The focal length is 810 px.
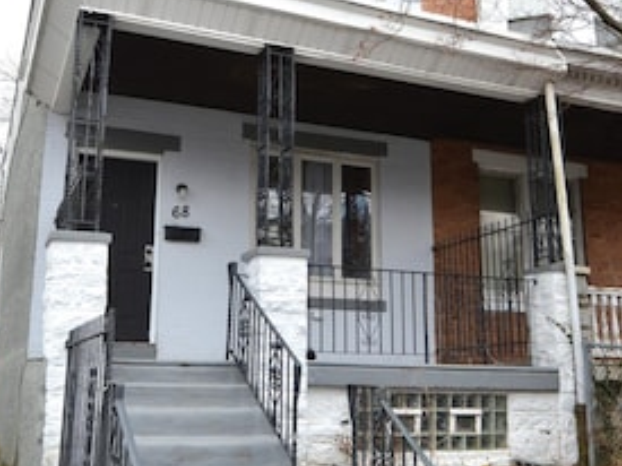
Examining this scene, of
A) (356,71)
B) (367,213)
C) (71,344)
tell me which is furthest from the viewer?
(367,213)

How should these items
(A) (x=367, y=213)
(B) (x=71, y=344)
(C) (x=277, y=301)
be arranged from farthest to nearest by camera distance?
(A) (x=367, y=213), (C) (x=277, y=301), (B) (x=71, y=344)

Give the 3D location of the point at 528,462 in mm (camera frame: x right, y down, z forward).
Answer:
(2183, 2300, 8278)

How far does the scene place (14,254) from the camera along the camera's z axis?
11353 mm

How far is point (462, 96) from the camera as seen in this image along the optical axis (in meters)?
9.53

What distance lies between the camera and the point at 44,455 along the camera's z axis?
6137mm

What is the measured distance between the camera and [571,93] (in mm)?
9443

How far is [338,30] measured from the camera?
26.4 ft

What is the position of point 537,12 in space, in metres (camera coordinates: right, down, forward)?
(3.24, -3.17, 11.47)

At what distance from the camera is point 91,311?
6.46 meters

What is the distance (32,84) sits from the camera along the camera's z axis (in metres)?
9.04

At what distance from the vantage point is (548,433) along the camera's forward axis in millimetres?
8371

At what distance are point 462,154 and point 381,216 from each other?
162 centimetres

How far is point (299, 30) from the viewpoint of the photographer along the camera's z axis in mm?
7936

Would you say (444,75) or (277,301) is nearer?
(277,301)

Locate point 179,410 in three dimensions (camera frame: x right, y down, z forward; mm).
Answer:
(-979, 1315, 6062)

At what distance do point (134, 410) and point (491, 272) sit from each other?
6588 millimetres

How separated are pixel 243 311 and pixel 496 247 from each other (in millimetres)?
5216

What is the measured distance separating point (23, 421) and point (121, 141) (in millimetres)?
3302

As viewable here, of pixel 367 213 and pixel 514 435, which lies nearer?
pixel 514 435

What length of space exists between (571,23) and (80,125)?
6.76 meters

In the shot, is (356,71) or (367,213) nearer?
(356,71)

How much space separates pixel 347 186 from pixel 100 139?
4360mm
